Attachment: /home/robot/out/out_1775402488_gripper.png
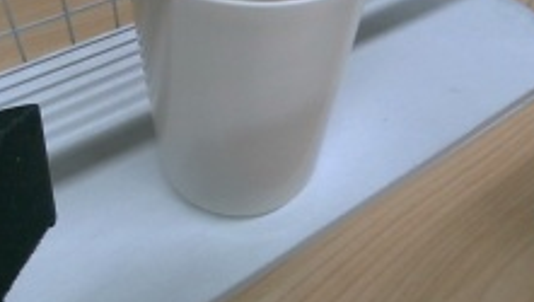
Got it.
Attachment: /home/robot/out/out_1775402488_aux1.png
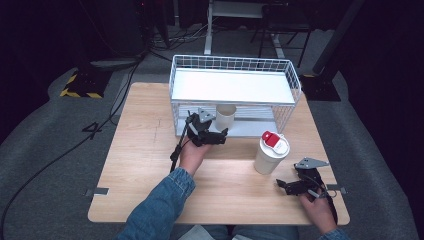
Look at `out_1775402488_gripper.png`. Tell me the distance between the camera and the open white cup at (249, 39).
13 centimetres
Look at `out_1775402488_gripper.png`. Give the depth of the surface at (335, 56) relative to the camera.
15 centimetres
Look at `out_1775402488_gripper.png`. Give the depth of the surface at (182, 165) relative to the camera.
18 centimetres
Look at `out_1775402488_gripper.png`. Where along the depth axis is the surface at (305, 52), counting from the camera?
14 centimetres
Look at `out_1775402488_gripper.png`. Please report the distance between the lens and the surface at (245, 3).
12 centimetres
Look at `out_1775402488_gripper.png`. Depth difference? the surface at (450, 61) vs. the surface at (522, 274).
6 centimetres
